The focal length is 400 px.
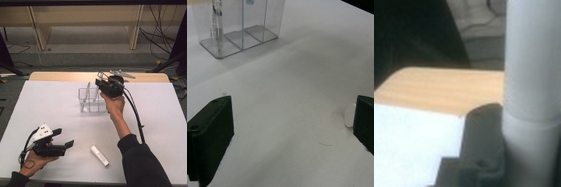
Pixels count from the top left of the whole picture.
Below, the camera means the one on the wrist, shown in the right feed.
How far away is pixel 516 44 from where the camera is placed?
81 mm

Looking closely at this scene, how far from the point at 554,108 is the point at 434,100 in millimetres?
392

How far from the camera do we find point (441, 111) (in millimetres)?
451

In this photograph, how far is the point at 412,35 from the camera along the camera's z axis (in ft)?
4.759

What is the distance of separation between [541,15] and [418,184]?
28.6cm

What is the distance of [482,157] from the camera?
0.081 metres

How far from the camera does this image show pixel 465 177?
7.7 centimetres

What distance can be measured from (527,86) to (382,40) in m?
1.402

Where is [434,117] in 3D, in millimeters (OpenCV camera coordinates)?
(-33, 25, 412)

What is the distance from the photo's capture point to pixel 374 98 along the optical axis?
0.532 metres

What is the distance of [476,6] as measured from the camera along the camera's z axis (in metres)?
2.300

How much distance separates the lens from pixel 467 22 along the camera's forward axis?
2171 mm

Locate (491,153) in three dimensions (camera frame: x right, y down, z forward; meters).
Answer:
(0.005, 0.013, 0.083)
